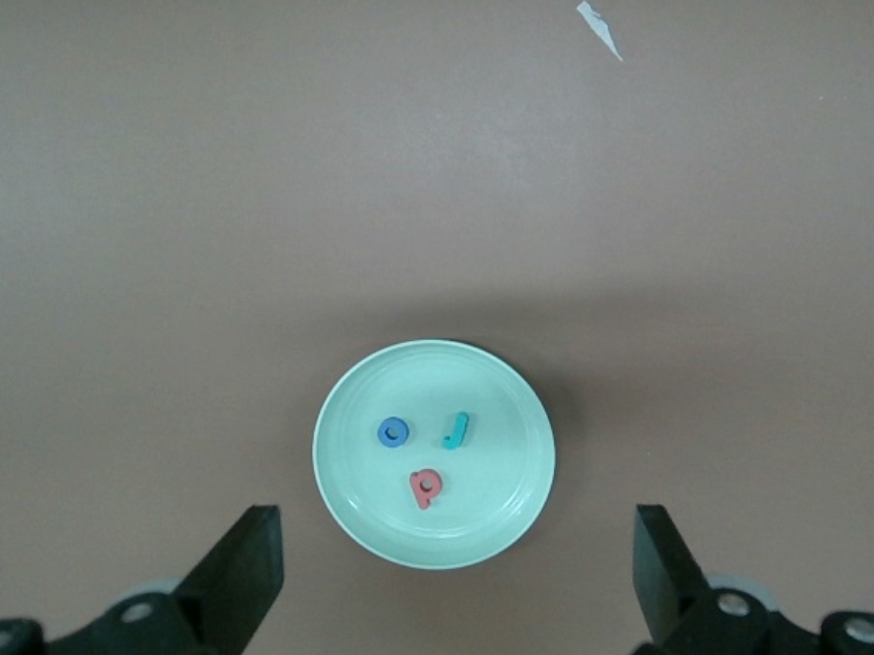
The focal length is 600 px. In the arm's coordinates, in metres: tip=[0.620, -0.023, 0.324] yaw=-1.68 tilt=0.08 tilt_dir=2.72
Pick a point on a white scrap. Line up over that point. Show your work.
White scrap: pixel (593, 17)
Where the gripper would land: (494, 301)
Gap right in the picture ≈ 0.079 m
Gap up in the picture ≈ 0.222 m
Picture right, in the arm's axes = (cos(yaw), sin(yaw)) = (cos(-1.68), sin(-1.68)) = (-0.109, -0.994)
Picture up, in the arm's axes = (-sin(yaw), cos(yaw)) = (0.994, -0.109)
Move = gap right × picture right + gap up × picture up = 0.079 × (-0.109, -0.994) + 0.222 × (0.994, -0.109) = (0.212, -0.103) m
New position = tip + move = (0.620, -0.023) + (0.212, -0.103) = (0.832, -0.126) m
Distance to move = √(0.212² + (-0.103)²) = 0.236 m
Lined up already (within 0.02 m)? 0.236 ≥ 0.02, so no
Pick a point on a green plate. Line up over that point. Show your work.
Green plate: pixel (422, 382)
Where the gripper would land: (494, 301)
Gap right in the picture ≈ -0.061 m
Gap up in the picture ≈ -0.066 m
Picture right, in the arm's axes = (cos(yaw), sin(yaw)) = (cos(-1.68), sin(-1.68)) = (-0.109, -0.994)
Picture up, in the arm's axes = (-sin(yaw), cos(yaw)) = (0.994, -0.109)
Move = gap right × picture right + gap up × picture up = -0.061 × (-0.109, -0.994) + (-0.066) × (0.994, -0.109) = (-0.059, 0.068) m
New position = tip + move = (0.620, -0.023) + (-0.059, 0.068) = (0.561, 0.045) m
Distance to move = √((-0.059)² + 0.068²) = 0.090 m
Lined up already (within 0.02 m)? 0.090 ≥ 0.02, so no
